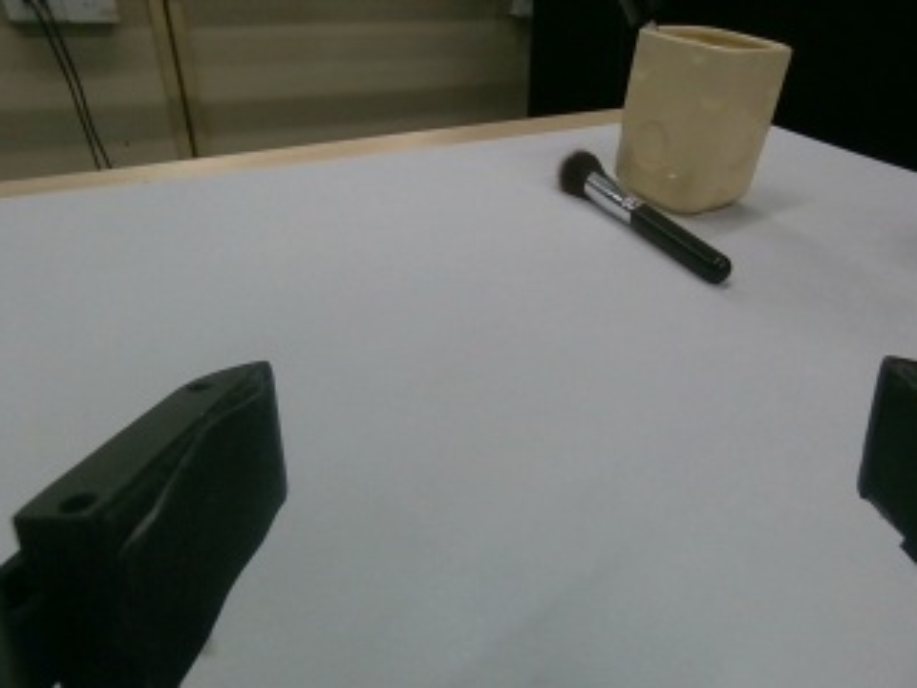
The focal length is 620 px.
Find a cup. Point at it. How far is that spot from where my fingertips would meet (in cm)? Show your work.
Where the fingertips would meet: pixel (563, 386), depth ≈ 11.4 cm
Cup: pixel (706, 78), depth ≈ 38.0 cm
Forward = object depth − fingertip depth = 38.0 − 11.4 = 26.6 cm
Right of the fingertips ≈ 11.0 cm
Down from the fingertips ≈ -17.1 cm
Straight-line distance = √(forward² + right² + down²) = √(26.6² + 11.0² + (-17.1)²) = 33.5 cm
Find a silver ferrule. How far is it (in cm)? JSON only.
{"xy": [608, 196], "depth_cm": 41.7}
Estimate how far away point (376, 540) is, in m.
0.194
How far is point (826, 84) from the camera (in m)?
0.927
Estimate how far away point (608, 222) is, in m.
0.415
